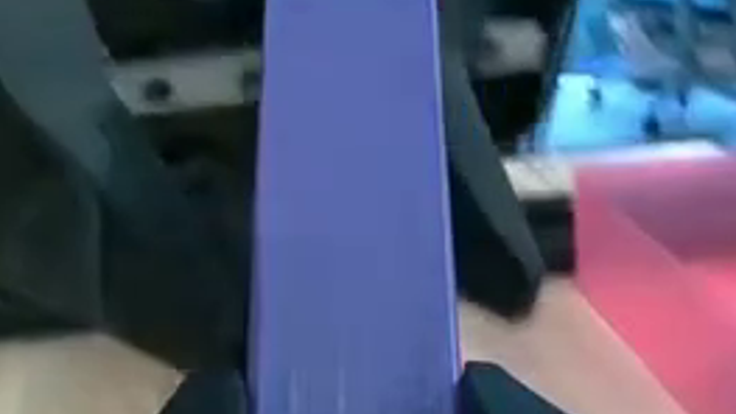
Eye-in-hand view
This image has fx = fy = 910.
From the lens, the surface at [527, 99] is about 23.2 centimeters away.
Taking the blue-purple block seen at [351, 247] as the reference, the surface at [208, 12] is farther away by 7.4 centimeters.
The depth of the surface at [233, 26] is 18.5 centimeters.
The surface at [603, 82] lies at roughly 350.7 centimeters from the camera.
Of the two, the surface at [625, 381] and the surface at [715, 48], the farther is the surface at [715, 48].
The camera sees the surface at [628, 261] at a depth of 45.5 centimeters.
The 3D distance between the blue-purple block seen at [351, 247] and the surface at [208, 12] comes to 9.0 centimeters.
